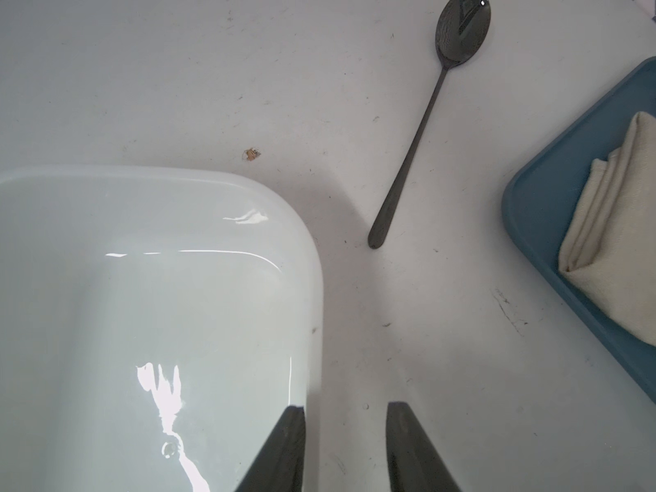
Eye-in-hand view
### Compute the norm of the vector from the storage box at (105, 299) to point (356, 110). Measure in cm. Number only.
19.8

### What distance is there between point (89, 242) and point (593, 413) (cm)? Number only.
30.6

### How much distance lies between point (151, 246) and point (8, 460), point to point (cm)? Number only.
10.7

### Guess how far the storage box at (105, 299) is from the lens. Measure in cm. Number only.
15.2

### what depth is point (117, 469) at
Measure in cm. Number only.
13.3

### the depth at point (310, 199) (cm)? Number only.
18.7

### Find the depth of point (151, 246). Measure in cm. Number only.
15.7

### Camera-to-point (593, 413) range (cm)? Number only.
16.6

